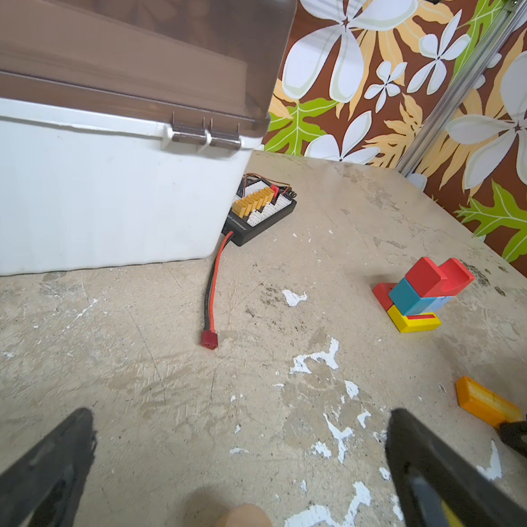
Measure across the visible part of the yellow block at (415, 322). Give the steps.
Actual size ≈ 5.9 cm
Edge pixels: (389, 316), (437, 327)
Size in pixels = sqrt((437 - 389)^2 + (327 - 316)^2) = 49 px
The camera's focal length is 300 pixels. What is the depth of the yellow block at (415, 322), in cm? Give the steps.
Depth = focal length * actual size / size in pixels = 300 * 5.9 / 49 = 36.1 cm
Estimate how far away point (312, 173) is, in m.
0.576
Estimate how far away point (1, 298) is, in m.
0.219
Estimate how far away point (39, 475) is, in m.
0.069
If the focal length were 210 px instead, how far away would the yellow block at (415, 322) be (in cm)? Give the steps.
Depth = focal length * actual size / size in pixels = 210 * 5.9 / 49 = 25.3 cm
